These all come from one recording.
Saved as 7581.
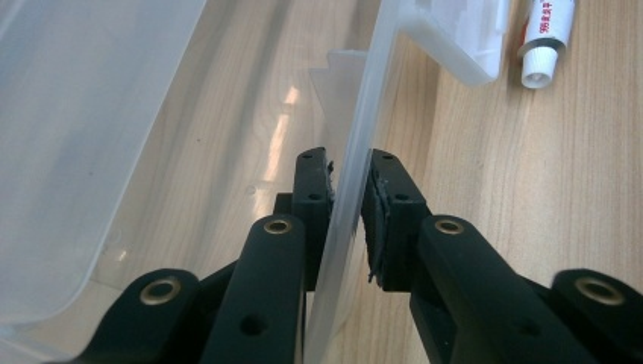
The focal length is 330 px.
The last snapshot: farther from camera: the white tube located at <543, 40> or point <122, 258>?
Point <122, 258>
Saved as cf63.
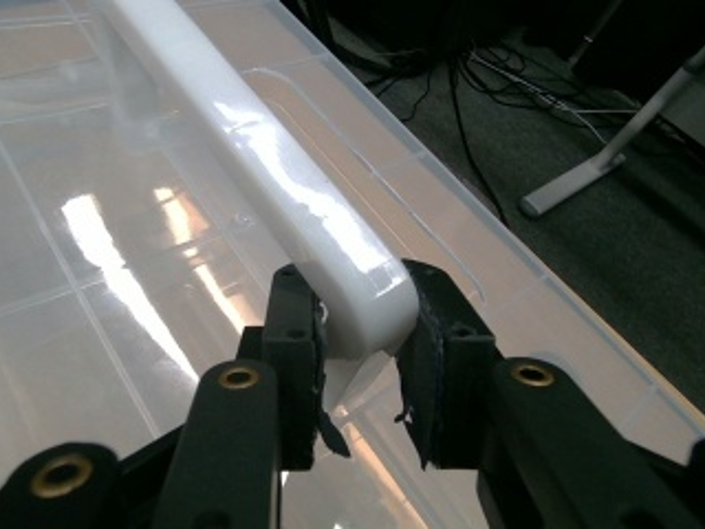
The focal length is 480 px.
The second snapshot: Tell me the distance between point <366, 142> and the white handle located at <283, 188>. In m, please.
0.36 meters
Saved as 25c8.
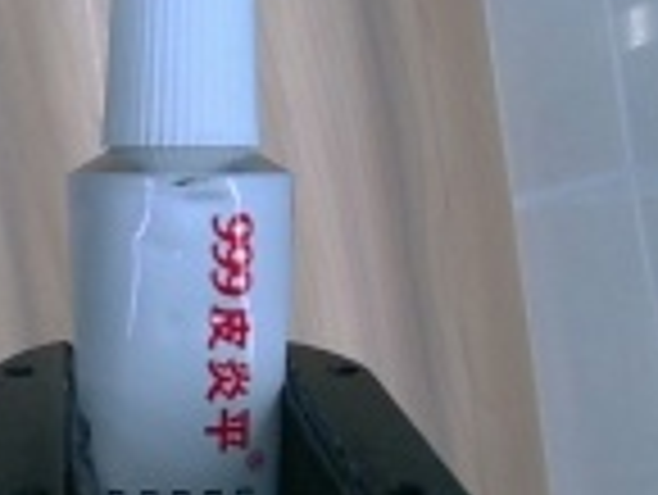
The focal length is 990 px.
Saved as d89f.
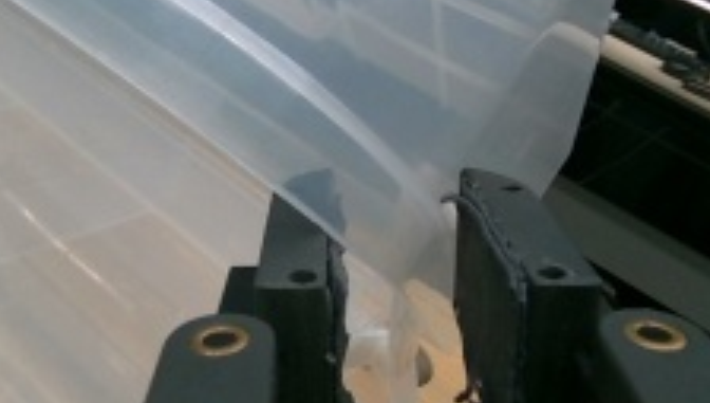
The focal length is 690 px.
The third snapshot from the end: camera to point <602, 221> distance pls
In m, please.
1.48 meters
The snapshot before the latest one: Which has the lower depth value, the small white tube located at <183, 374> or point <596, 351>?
The small white tube located at <183, 374>
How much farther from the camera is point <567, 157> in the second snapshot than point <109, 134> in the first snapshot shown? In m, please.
1.39 meters
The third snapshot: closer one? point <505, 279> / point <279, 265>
Point <279, 265>
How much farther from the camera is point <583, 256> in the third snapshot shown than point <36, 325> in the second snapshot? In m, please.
0.07 meters
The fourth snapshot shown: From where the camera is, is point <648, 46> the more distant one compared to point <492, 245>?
Yes
